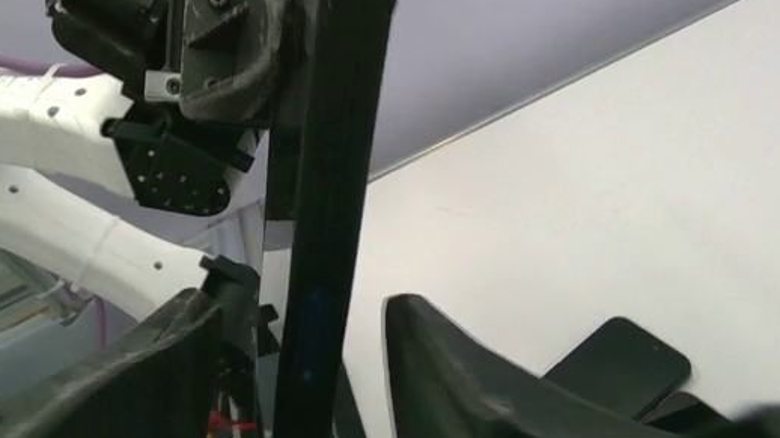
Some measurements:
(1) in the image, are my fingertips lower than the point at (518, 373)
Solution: no
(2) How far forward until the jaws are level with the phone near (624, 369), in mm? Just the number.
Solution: 141
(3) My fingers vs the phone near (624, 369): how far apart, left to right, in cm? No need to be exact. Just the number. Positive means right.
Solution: 23
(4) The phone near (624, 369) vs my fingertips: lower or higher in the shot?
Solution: lower
